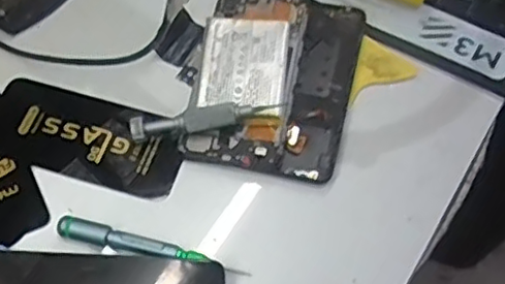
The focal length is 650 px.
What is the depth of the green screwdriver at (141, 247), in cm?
41.7
